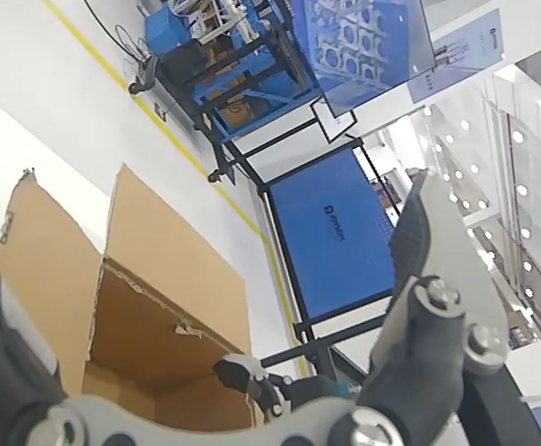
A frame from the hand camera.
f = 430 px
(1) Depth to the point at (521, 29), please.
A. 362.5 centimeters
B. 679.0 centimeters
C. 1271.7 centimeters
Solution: A
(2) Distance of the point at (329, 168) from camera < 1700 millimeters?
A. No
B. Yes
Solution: A
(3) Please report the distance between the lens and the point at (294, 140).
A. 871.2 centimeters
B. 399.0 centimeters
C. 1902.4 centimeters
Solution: B
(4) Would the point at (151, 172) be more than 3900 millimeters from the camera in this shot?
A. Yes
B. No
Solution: B
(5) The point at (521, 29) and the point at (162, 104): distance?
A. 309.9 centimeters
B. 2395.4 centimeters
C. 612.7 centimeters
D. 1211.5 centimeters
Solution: A
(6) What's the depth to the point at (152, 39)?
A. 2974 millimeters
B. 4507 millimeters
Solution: A
